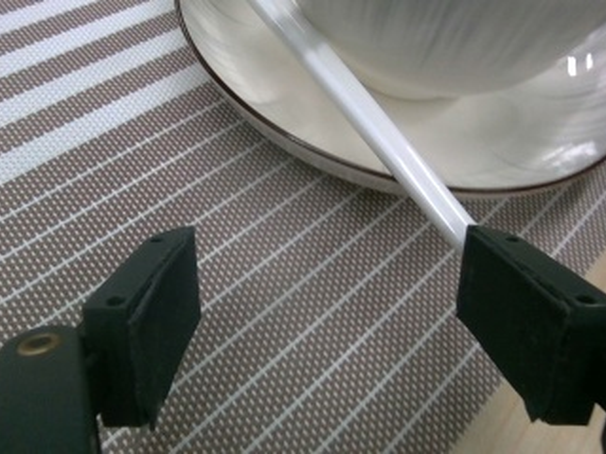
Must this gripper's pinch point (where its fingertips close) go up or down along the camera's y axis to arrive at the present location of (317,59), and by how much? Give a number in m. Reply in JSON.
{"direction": "up", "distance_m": 0.055}

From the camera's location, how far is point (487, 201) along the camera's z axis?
6.28 inches

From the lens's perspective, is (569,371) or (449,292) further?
(449,292)

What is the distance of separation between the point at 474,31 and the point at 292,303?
0.091 m

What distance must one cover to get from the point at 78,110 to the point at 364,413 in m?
0.144

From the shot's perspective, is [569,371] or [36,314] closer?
[569,371]

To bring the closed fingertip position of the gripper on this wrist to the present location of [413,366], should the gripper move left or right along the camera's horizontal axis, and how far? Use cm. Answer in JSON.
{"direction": "right", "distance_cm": 2.7}

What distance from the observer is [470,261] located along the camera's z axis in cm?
9.4

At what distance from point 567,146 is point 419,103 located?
0.056 m

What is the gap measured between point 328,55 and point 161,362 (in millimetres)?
91

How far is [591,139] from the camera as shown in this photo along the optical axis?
0.485 ft

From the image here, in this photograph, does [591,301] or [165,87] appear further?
[165,87]

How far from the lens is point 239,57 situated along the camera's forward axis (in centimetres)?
16.0

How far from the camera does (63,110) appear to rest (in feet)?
0.491

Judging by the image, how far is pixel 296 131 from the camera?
149 millimetres

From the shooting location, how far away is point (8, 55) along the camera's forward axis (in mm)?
158

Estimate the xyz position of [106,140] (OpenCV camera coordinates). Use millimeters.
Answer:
(-71, -31, 146)

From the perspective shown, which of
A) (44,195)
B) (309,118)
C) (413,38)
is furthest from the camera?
(309,118)

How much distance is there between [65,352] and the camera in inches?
2.35

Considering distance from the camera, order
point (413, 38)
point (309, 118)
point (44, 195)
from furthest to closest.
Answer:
point (309, 118)
point (44, 195)
point (413, 38)

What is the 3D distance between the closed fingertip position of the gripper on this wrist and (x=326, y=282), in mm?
23

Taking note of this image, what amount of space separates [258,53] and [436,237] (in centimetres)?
10.2

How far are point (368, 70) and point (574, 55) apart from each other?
108mm

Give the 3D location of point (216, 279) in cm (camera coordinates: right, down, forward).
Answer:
(-2.7, 1.6, 12.9)

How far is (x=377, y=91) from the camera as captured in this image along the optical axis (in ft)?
0.533

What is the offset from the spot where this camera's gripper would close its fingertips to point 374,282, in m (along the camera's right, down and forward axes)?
(0.017, 0.011, 0.023)

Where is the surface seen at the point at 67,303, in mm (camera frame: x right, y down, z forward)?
(-70, 23, 118)
